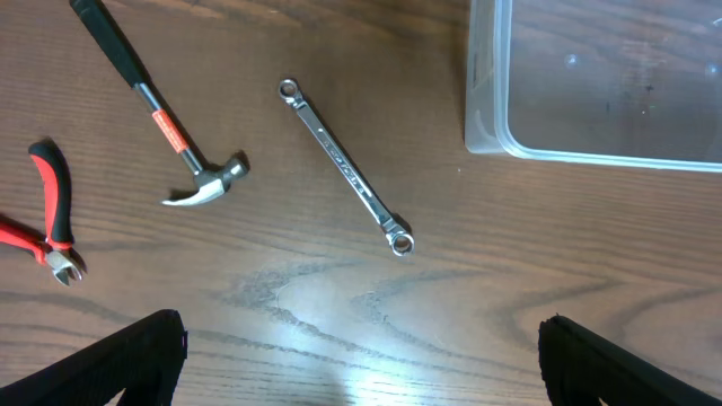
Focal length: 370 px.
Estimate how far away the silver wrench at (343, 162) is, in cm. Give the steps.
Physical size ~ 17.0 cm
Opposite edges: (283, 80), (409, 253)
Size in pixels = sqrt((409 - 283)**2 + (253 - 80)**2) = 214 px
Depth = focal length * physical size / size in pixels = 370 * 17.0 / 214 = 29.4 cm
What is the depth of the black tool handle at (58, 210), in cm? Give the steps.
Physical size ~ 8.5 cm
Opposite edges: (44, 141), (67, 249)
Size in pixels = sqrt((67 - 44)**2 + (249 - 141)**2) = 110 px
Depth = focal length * physical size / size in pixels = 370 * 8.5 / 110 = 28.6 cm
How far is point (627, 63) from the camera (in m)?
0.301
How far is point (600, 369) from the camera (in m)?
0.071
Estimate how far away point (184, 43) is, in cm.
28.6
